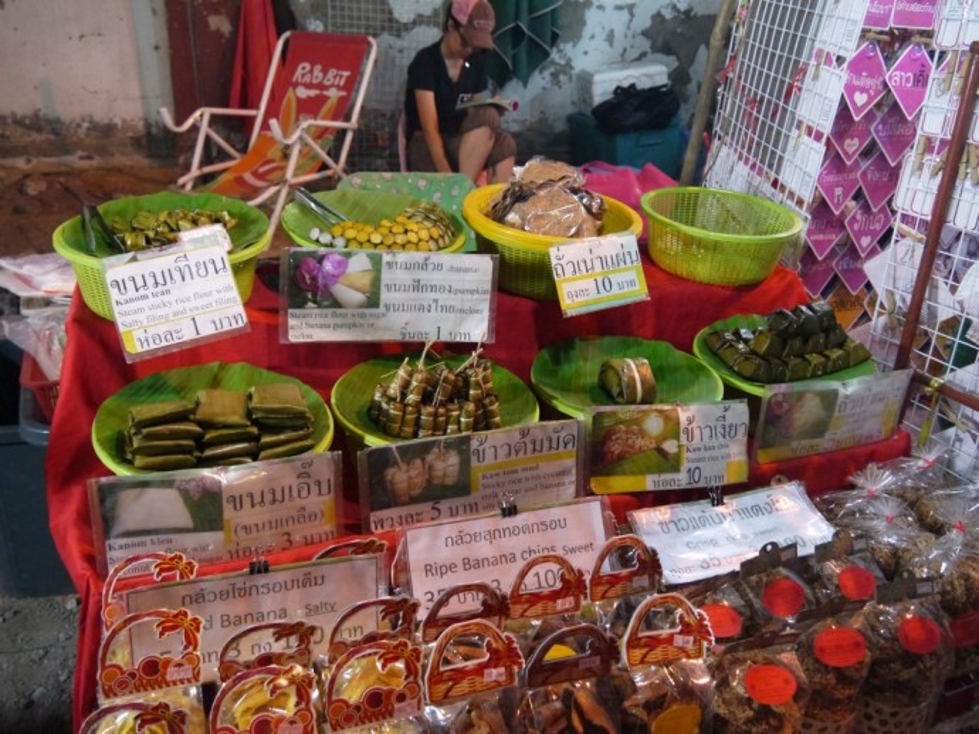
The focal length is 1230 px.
Could you tell me how far apart the sealed snack packet @ [904, 658] and the white hanging card @ [261, 601] really are? Roughly is fine.
Answer:
0.8 metres.
If I'm looking through this camera, how far away is the black bag @ [636, 110]? Roughly is fine.
Answer:
4.3 metres.
How long is the black bag @ [636, 110] please? Roughly is fine.
Answer:
0.3 metres.
